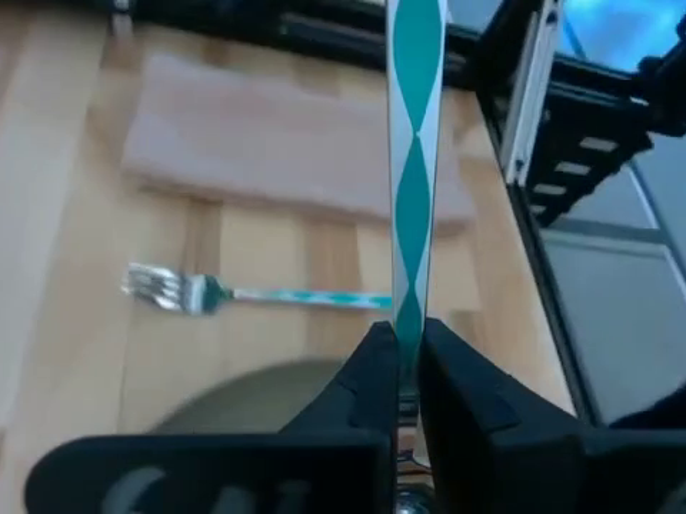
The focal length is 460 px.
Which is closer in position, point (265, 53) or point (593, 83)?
point (265, 53)

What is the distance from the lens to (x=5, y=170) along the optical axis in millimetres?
266

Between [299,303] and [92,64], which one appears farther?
[92,64]

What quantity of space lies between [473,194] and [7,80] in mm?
328

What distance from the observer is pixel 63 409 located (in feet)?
0.71

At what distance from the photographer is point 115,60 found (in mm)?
328

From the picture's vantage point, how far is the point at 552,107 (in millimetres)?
461

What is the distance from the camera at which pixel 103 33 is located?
338 mm

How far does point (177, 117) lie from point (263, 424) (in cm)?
19.7

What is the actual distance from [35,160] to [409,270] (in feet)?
0.90

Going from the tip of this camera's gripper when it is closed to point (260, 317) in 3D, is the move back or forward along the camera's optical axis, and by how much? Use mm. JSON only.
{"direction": "forward", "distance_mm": 159}

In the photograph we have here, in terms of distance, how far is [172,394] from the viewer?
0.769ft

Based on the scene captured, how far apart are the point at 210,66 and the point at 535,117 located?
0.27 m

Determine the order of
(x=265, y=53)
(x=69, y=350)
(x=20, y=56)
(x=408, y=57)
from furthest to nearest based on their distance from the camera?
(x=265, y=53), (x=20, y=56), (x=69, y=350), (x=408, y=57)

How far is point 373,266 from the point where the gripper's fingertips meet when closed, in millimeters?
200

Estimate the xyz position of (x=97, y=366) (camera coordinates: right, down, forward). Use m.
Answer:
(-0.121, 0.054, 0.232)

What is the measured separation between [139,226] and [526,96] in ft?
1.03

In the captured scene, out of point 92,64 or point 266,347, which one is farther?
point 92,64

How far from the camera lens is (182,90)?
0.31 m

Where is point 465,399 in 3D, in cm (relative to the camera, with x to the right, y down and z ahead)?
(1.8, 2.1, 6.7)

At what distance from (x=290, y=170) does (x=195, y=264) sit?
3.47 inches

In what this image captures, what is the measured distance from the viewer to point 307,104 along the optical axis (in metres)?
0.34

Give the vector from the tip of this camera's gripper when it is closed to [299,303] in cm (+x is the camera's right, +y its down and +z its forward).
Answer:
(-4.0, 0.8, 17.1)

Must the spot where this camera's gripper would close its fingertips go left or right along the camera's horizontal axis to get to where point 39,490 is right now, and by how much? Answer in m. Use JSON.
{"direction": "left", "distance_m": 0.039}

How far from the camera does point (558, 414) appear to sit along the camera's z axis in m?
0.06

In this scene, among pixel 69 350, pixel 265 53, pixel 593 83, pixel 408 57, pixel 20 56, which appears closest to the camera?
pixel 408 57

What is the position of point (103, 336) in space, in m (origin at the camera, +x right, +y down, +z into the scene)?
(-0.122, 0.040, 0.239)
